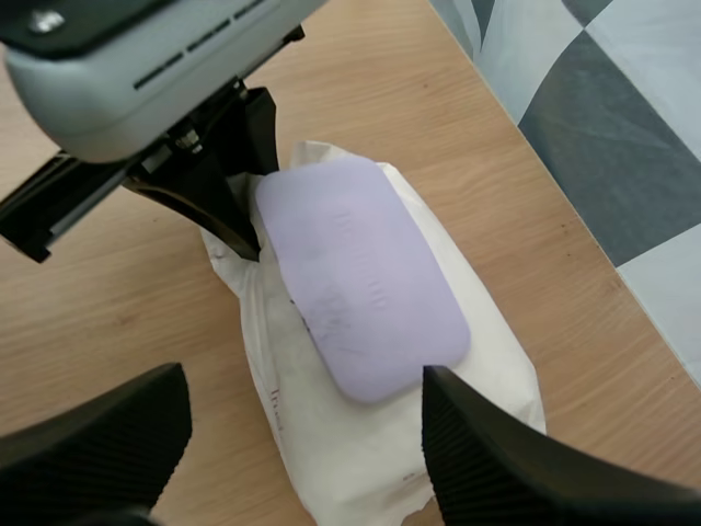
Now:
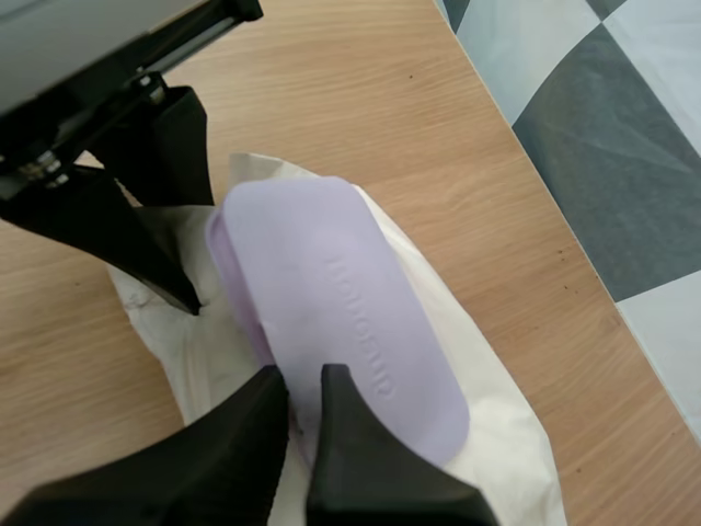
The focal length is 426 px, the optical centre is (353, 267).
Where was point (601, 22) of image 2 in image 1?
[584, 28]
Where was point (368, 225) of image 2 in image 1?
[393, 194]
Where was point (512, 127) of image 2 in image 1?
[517, 123]
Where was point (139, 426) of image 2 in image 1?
[224, 360]
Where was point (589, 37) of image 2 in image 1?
[575, 42]
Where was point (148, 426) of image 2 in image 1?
[230, 360]
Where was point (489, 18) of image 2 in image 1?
[491, 32]
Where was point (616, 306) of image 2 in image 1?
[616, 270]
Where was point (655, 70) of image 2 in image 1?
[631, 65]
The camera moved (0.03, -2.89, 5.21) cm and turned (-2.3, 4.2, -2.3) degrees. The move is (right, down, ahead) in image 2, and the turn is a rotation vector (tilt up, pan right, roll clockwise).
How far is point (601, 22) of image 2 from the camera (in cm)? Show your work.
In image 1: (584, 28)
Lens distortion: small
With the camera's turn undone = (584, 28) rotated by (2.3, -4.2, 2.3) degrees = (559, 23)
Parallax in x = 559 - 601 = -42 px
Pixels from centre = 559 - 353 = 206 px
Depth = (focal length × move right - pixels from centre × move ahead) / parallax = (426 × 0.03 - 206 × 5.21) / (-42) = (12.78 - 1073.26) / (-42) = -1060.48 / (-42) = 25.2 cm
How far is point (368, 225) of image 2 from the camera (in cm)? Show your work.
In image 1: (393, 194)
Lens distortion: small
With the camera's turn undone = (393, 194) rotated by (2.3, -4.2, 2.3) degrees = (365, 178)
Parallax in y = 178 - 225 = -47 px
Pixels from centre = 178 - 267 = -89 px
Depth = (focal length × move down - pixels from centre × move ahead) / parallax = (426 × (-2.89) - (-89) × 5.21) / (-47) = (-1231.14 - (-463.69)) / (-47) = -767.45 / (-47) = 16.3 cm
